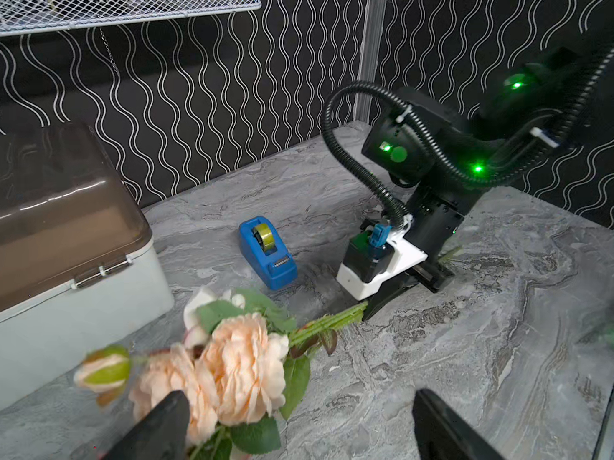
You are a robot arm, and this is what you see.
With only the camera's flash as light, would the blue tape dispenser receive less flash light than the peach flower seen at column 244, row 355?
(A) yes
(B) no
A
If the camera moved only as far as the peach flower seen at column 244, row 355 is away, would it still fall short of the blue tape dispenser?
(A) no
(B) yes
B
